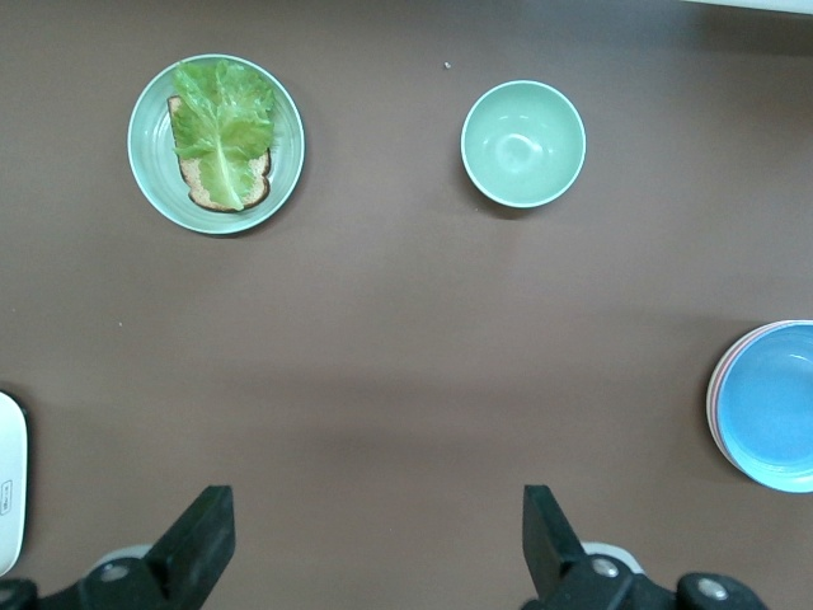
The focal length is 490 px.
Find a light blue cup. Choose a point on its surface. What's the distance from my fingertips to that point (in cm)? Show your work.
Where the fingertips would meet: pixel (379, 496), depth: about 16.4 cm
Light blue cup: pixel (524, 140), depth: about 56.0 cm
Forward = object depth - fingertip depth = 56.0 - 16.4 = 39.6 cm
Right of the fingertips: about 14.0 cm
Down from the fingertips: about -25.6 cm
Straight-line distance = sqrt(forward^2 + right^2 + down^2) = sqrt(39.6^2 + 14.0^2 + (-25.6)^2) = 49.2 cm
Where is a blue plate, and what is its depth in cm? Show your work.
Location: (766, 390)
Edge pixels: (764, 333), (764, 484)
Size in the image = 484 - 333 = 151 px
Real size: about 17.6 cm
Distance from the camera = focal length * real size / size in the image = 490 * 17.6 / 151 = 57.1 cm
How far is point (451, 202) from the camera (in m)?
0.579
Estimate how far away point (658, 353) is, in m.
0.590
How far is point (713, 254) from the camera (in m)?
0.583
